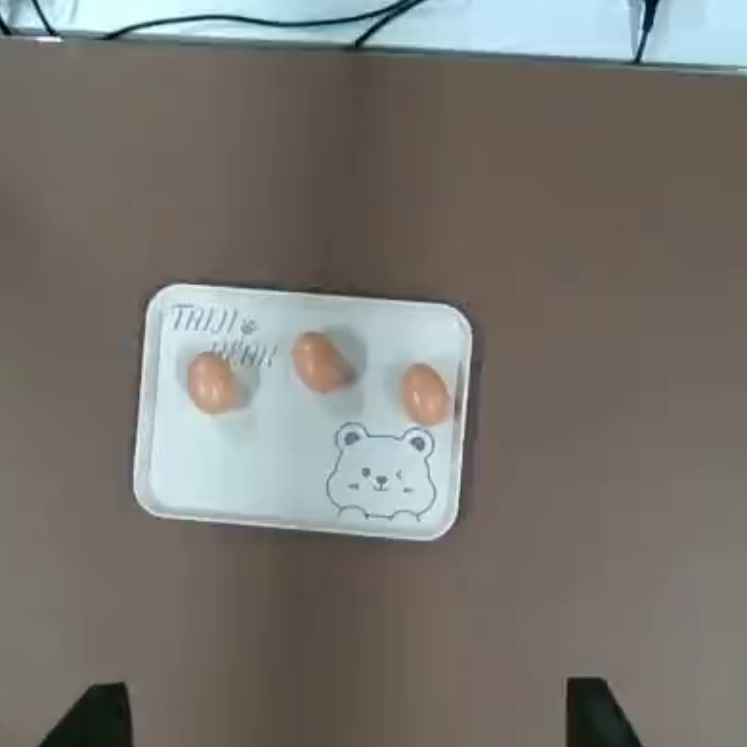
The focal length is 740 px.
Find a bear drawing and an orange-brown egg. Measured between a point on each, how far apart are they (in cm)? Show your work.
Bear drawing: pixel (383, 478), depth ~ 70.2 cm
Orange-brown egg: pixel (323, 369), depth ~ 67.0 cm
Difference across the image ~ 11.4 cm
Depth difference = 70.2 - 67.0 = 3.2 cm
Straight-line distance = sqrt(difference across the image**2 + depth difference**2) = sqrt(11.4**2 + 3.2**2) = 11.8 cm
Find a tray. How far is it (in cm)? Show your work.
Pixel: (276, 461)
Edge pixels: (141, 399), (464, 424)
Span in the image = sqrt((464 - 141)**2 + (424 - 399)**2) = 324 px
Actual span ~ 31.1 cm
Depth = focal length * actual span / span in the image = 740 * 31.1 / 324 = 71.0 cm
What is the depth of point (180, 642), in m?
0.709
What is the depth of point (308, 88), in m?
0.709
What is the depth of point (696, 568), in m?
0.689
